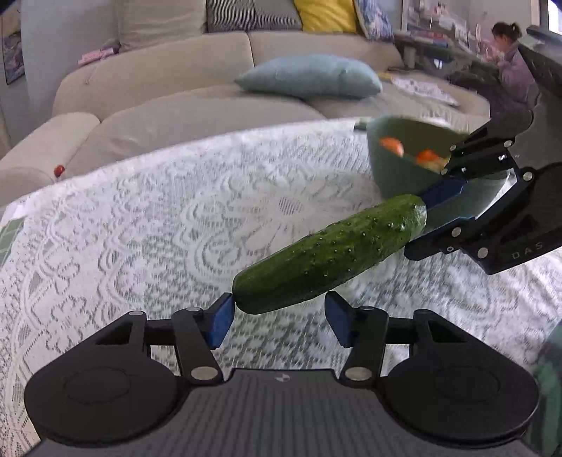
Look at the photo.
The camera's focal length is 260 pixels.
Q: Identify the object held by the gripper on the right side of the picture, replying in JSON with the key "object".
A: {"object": "cucumber"}
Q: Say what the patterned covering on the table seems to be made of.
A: The table covering seems to be made of lace or a lace-patterned material.
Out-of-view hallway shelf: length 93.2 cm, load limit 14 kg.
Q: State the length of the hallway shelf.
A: The hallway shelf is 93.2 cm long.
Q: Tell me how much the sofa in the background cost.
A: I can't tell what the sofa cost from a photo.
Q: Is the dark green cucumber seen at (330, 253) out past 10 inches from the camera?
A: Nope
